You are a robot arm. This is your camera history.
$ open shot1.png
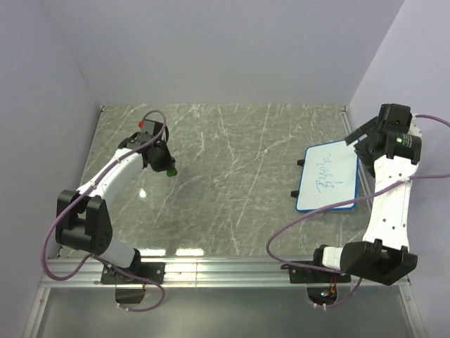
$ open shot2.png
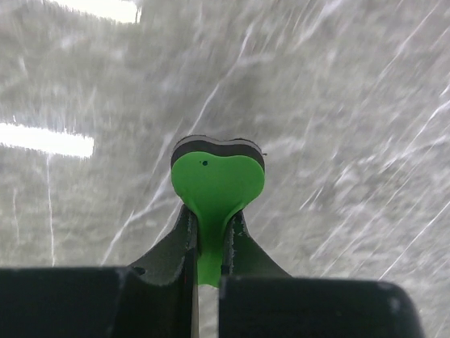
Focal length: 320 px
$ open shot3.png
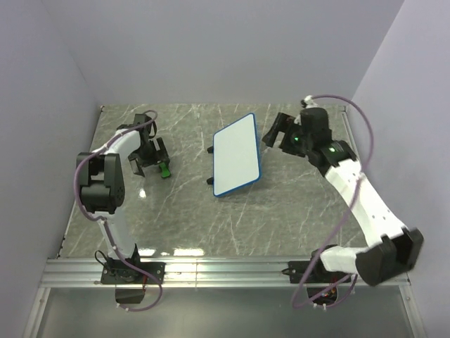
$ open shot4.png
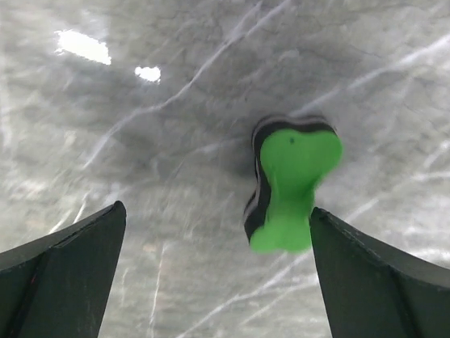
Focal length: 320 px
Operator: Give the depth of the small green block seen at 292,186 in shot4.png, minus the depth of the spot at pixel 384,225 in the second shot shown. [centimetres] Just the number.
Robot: -18.5
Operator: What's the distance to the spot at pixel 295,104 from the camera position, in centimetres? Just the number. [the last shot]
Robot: 14.3
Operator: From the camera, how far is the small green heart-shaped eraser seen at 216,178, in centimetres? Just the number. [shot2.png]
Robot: 11.9
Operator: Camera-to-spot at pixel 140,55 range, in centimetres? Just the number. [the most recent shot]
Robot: 12.7
